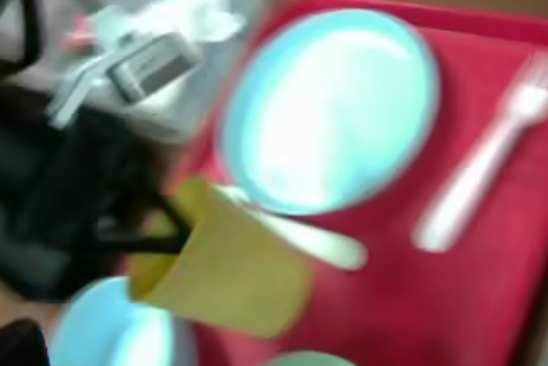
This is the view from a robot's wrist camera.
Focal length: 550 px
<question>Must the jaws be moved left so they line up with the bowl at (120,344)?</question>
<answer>Yes</answer>
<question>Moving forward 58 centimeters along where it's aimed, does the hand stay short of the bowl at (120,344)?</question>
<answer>No</answer>
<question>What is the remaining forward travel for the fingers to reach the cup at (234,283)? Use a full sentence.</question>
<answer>The forward offset of the cup at (234,283) from the gripper's fingertips along the gripper's axis is 18.2 centimeters.</answer>
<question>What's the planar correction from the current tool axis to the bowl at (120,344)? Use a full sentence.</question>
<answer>The sideways and vertical offset from the gripper's axis to the bowl at (120,344) is 15.2 centimeters left and 25.4 centimeters down.</answer>
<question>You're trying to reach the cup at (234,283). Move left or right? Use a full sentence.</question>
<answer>In this image, the cup at (234,283) sits on the gripper's left.</answer>
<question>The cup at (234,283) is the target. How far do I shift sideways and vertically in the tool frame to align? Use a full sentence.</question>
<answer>Aligning the claw with the cup at (234,283) in the gripper frame takes 4.4 centimeters left and 13.2 centimeters down.</answer>
